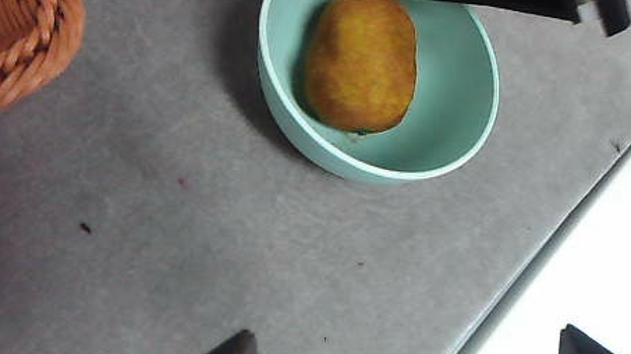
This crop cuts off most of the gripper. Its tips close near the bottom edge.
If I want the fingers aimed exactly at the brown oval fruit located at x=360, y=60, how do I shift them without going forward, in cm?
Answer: left 2.5, then up 2.5
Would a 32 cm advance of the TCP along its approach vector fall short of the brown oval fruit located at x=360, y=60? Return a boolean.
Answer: false
